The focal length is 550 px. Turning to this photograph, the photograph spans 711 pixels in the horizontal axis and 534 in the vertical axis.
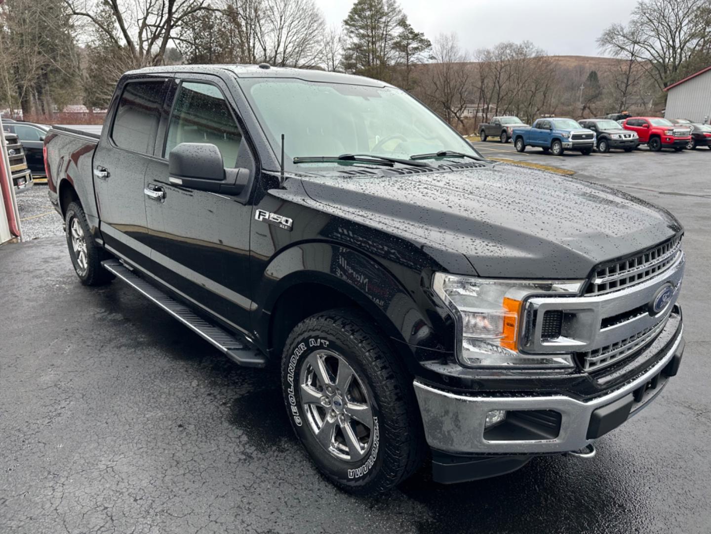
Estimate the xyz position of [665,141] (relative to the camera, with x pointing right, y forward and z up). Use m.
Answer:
(15.47, 27.39, 6.25)

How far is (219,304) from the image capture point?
322cm

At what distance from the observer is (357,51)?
54.6 m

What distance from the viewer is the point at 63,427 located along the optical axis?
10.0 feet

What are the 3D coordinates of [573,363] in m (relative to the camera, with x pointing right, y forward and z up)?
(0.79, 1.98, -0.35)

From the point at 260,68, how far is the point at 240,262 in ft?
4.27

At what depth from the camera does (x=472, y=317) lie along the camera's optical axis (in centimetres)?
195

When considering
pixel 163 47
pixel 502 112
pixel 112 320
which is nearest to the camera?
pixel 112 320

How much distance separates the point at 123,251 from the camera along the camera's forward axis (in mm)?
4398

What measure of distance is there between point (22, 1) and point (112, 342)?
1713 inches

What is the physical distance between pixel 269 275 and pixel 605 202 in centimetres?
165

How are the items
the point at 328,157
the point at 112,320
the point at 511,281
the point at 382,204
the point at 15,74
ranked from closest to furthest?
the point at 511,281 < the point at 382,204 < the point at 328,157 < the point at 112,320 < the point at 15,74

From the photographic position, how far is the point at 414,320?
2027mm

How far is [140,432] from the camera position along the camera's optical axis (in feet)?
9.88

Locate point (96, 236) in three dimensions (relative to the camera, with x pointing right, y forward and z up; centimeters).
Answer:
(-231, 489, 27)

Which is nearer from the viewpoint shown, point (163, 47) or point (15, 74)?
point (163, 47)

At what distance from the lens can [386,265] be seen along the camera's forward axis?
211cm

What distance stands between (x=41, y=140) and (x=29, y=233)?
287 inches

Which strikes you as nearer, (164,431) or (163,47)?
(164,431)

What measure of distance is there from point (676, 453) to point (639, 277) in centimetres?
132

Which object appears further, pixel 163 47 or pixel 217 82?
pixel 163 47

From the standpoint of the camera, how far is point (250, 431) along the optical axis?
9.97 feet

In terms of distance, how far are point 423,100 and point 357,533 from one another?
4835 centimetres
